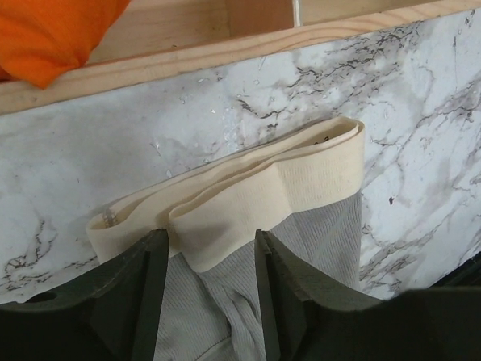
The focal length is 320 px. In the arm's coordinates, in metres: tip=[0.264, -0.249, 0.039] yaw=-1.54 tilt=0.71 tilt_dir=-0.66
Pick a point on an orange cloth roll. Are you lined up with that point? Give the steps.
Orange cloth roll: at (31, 40)
Where the gripper would land if lowered vertically: (204, 231)
Error right in the picture ≈ -0.060 m
Error up in the picture ≈ 0.077 m
Picture right, in the arm's axes = (cos(yaw), sin(yaw)) = (cos(-1.54), sin(-1.54)) = (0.031, -1.000)
Picture up, in the arm's axes = (-sin(yaw), cos(yaw)) = (1.000, 0.031)
Move = error right × picture right + error up × picture up = -0.060 × (0.031, -1.000) + 0.077 × (1.000, 0.031) = (0.075, 0.062) m
Goal = tip + move = (0.264, -0.249) + (0.075, 0.062) = (0.339, -0.187) m
Length of the move = √(0.075² + 0.062²) = 0.097 m
Lined up (within 0.02 m)? 0.097 ≥ 0.02, so no
